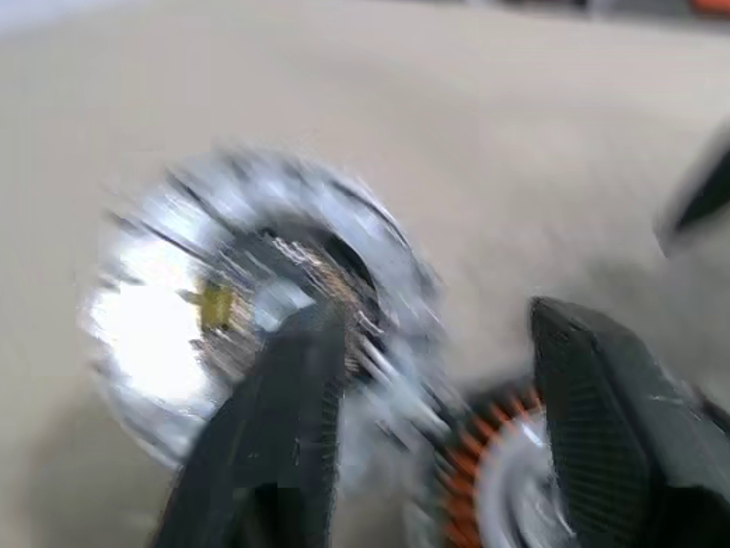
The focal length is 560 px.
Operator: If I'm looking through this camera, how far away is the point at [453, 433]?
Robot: It's 5.4 in away.
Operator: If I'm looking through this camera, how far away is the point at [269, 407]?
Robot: It's 2.7 in away.
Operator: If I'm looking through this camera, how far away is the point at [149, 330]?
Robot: It's 4.8 in away.
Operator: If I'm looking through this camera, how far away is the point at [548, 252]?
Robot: It's 8.9 in away.
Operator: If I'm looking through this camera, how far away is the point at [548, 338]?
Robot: It's 3.6 in away.
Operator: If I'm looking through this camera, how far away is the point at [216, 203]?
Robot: It's 5.2 in away.
